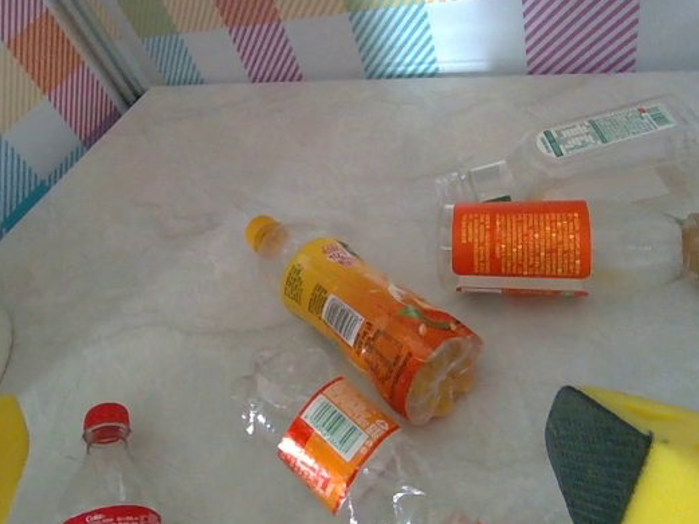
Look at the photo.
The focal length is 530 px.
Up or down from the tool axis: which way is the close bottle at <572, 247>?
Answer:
down
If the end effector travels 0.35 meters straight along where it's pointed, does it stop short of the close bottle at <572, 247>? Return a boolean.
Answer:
False
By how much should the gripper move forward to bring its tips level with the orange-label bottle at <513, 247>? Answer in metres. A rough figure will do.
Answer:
0.20
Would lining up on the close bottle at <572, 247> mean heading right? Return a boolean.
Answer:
True
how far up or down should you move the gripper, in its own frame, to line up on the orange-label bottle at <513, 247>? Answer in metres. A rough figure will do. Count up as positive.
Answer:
-0.08
